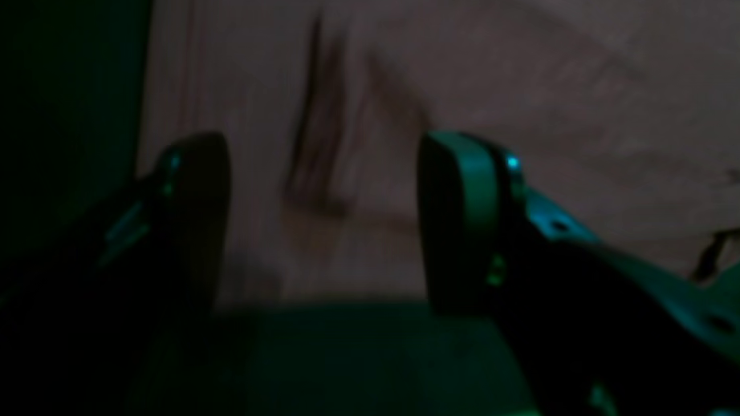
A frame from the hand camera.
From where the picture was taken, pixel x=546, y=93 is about 29.1 cm away.
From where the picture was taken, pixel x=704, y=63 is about 39.8 cm away.
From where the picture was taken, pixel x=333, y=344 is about 20.2 cm away.
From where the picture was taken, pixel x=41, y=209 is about 14.4 cm away.
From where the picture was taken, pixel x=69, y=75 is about 15.3 cm away.
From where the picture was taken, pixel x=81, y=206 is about 15.1 cm away.
